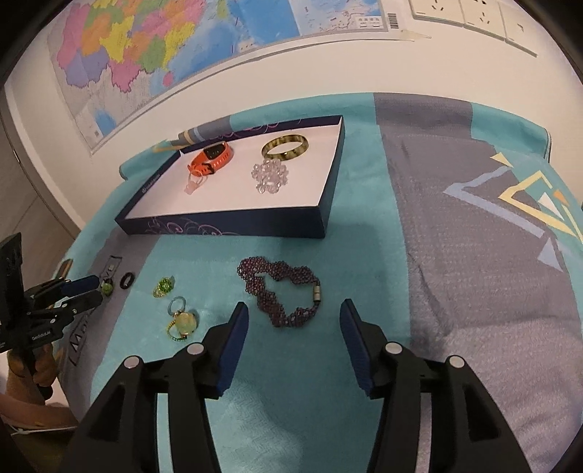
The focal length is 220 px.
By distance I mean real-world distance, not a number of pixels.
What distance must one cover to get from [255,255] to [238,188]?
0.350 feet

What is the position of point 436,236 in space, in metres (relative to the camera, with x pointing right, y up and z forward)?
(0.105, 0.011, 0.139)

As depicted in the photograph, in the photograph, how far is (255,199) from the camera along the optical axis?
0.723 ft

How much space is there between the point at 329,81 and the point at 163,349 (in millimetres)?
405

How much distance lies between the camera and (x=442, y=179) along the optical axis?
0.568 feet

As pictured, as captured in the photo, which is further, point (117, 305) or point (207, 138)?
point (207, 138)

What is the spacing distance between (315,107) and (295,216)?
258 millimetres

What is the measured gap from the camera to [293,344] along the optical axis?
0.122 meters

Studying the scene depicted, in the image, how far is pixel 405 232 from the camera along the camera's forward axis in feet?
0.491

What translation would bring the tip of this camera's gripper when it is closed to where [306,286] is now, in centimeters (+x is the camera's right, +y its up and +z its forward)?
(0.8, 1.3, 1.6)

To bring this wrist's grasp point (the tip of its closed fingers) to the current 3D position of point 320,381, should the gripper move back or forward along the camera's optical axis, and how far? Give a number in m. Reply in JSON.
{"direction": "back", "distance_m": 0.024}

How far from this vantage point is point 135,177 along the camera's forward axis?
464 mm

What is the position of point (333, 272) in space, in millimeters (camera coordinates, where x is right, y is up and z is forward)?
(27, -14, 146)

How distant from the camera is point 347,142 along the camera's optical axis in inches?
9.89

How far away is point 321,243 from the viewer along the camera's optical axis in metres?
0.165

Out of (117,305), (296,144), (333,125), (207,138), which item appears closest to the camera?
(117,305)

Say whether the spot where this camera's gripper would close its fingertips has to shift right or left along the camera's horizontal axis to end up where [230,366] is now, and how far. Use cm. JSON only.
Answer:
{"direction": "left", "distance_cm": 2.5}

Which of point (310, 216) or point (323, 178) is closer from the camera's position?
point (310, 216)

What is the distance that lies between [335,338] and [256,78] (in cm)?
39.9

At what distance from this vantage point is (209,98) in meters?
0.335

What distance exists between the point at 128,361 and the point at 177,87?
48.7 cm

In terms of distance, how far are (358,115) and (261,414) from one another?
383mm

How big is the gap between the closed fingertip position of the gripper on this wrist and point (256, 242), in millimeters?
76

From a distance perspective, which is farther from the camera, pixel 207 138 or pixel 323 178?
pixel 207 138

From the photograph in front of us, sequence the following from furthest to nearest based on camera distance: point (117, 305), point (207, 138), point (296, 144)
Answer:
point (207, 138) → point (296, 144) → point (117, 305)

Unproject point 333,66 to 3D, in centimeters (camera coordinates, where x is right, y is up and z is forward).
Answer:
(6.3, 28.9, 25.5)

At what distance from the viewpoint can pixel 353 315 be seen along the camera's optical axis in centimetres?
9.6
